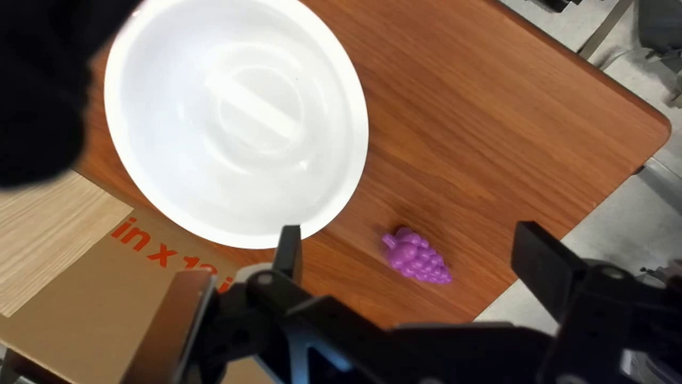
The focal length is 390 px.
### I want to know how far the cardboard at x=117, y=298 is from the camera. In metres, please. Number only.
0.366

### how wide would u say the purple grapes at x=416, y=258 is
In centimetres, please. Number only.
3.9

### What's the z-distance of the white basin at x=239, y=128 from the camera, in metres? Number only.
0.369

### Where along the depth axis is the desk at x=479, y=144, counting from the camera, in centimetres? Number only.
33.9

